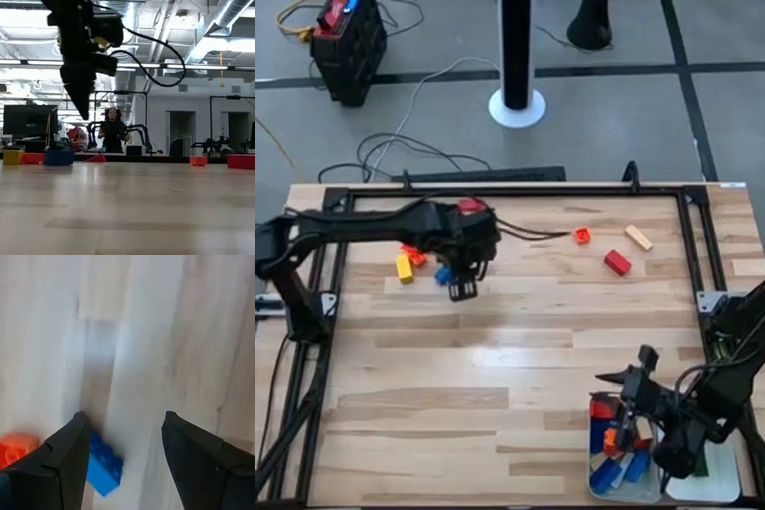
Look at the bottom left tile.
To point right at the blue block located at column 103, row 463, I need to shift 11 mm to the left and 71 mm down.
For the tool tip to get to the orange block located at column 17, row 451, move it 88 mm to the left, 71 mm down and 75 mm forward.
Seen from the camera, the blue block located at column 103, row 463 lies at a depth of 190 mm.
